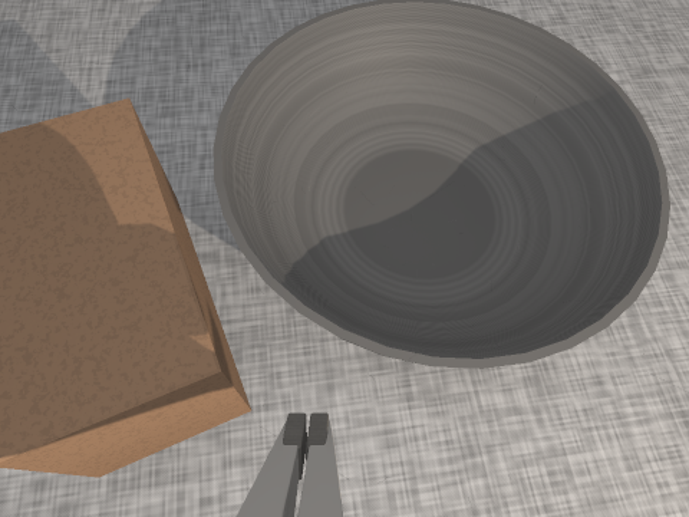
<question>The bowl @ 441,183 is how far from the camera? Reply in plain English.</question>
<answer>23.3cm or so.</answer>
<question>Distance between the box @ 86,297 and pixel 505,453 please
Reply in plain English.</question>
<answer>~15.5cm</answer>
<question>How far into the scene is pixel 101,223, counting from the camera? Reply in plain English.</question>
<answer>Maybe 14.5cm.</answer>
<question>From where this photo was taken, how far away is the box @ 86,297? Reply in plain English.</question>
<answer>Roughly 13.4cm.</answer>
<question>Which lies at a shorter distance from the camera: pixel 371,94 or pixel 505,453? Reply in plain English.</question>
<answer>Pixel 505,453 is nearer.</answer>
